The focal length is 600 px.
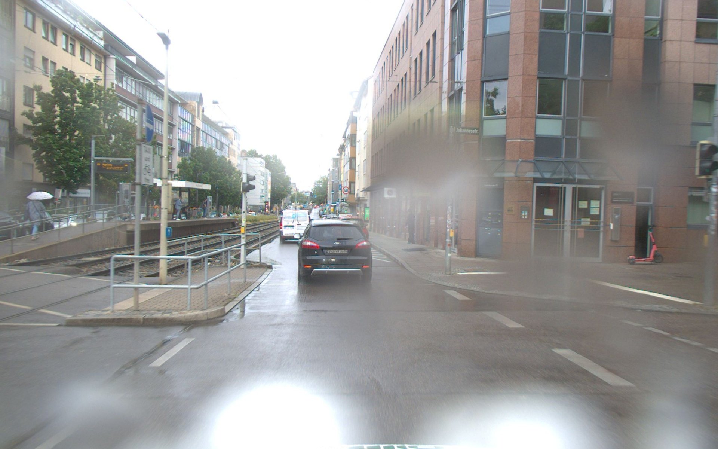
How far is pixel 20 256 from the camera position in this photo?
64.6 feet

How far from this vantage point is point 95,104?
171 feet

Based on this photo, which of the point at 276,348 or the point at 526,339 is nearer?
the point at 276,348

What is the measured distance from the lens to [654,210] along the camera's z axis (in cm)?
2069

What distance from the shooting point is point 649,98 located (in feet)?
78.9

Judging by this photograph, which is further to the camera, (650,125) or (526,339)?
(650,125)

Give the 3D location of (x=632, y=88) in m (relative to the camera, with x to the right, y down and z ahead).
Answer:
(8.90, -4.19, 20.09)

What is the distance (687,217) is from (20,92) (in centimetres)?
4366

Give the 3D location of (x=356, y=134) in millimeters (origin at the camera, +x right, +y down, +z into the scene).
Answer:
(-1145, -10888, 79781)

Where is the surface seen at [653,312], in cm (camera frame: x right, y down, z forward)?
(478, 145, 1000)

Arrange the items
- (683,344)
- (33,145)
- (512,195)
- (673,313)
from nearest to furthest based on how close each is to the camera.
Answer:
(683,344), (673,313), (512,195), (33,145)

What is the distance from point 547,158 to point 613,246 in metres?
3.57

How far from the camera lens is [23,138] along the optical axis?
142 ft

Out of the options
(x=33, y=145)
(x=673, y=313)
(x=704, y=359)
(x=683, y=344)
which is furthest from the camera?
(x=33, y=145)

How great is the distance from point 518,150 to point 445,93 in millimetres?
5936

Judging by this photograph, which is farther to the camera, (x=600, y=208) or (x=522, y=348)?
(x=600, y=208)

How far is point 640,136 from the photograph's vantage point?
20.3 meters

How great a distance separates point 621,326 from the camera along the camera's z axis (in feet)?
28.4

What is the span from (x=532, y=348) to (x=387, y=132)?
39729 millimetres

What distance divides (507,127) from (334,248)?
927 centimetres

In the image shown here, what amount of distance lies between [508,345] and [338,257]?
664 cm

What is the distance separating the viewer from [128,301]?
35.6 feet

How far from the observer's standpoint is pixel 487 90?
23292 mm
